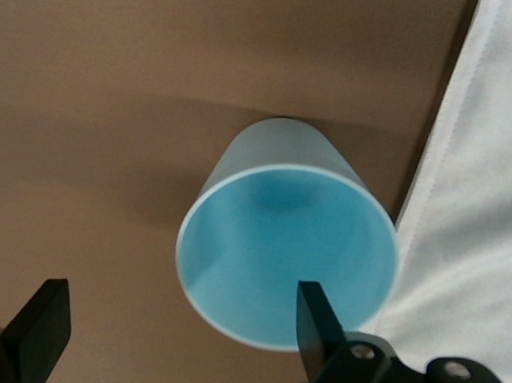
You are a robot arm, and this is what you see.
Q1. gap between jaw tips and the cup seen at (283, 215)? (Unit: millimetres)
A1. 91 mm

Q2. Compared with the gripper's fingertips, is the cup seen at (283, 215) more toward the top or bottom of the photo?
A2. top

